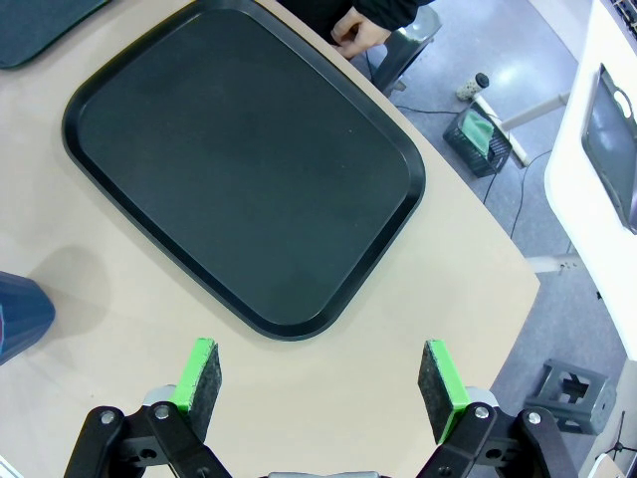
Is the separation between pixel (450, 86) and the camera under 240cm? Reply YES or NO.
=> YES
From the camera's point of view, is pixel (244, 36) or pixel (442, 91) farther away?
=> pixel (442, 91)
Is the distance from the camera to pixel (438, 22) greater than the distance to pixel (508, 455)? Reply YES or NO.
=> YES
Tell me how far into the scene pixel (105, 448) sits, measured from the camera. In centimeters, please. A rough figure will do.
=> 7cm
Could you estimate how far pixel (373, 412) is from the camera (centimeters)? A rough figure will do.
=> 36cm
Give me the direct distance from pixel (438, 22) to pixel (442, 91). In centimeters, please. A rough figure will do.
=> 54cm
